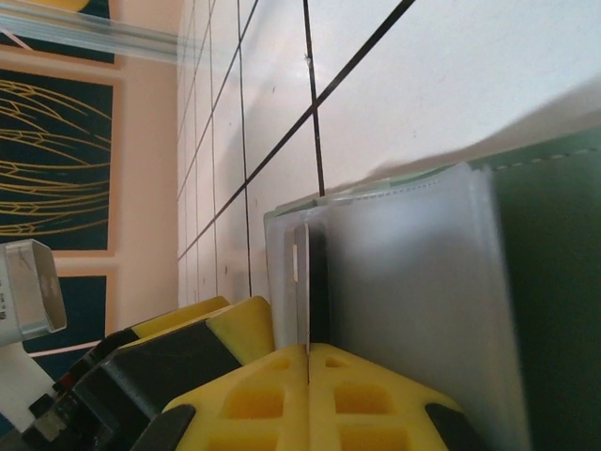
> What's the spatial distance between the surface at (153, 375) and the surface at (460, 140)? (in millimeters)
distance from the surface at (153, 375) to the surface at (460, 140) is roughly 118 millimeters
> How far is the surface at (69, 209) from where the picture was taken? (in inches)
The surface at (69, 209) has a depth from the camera of 24.4 inches.
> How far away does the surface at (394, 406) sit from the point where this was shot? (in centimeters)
Along the camera's viewing axis, the surface at (394, 406) is 6.5 centimeters out.
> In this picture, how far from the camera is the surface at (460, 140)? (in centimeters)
The estimated depth of the surface at (460, 140) from the camera is 7.9 centimeters.
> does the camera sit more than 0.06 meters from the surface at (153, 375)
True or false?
true
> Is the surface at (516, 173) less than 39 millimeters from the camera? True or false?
false
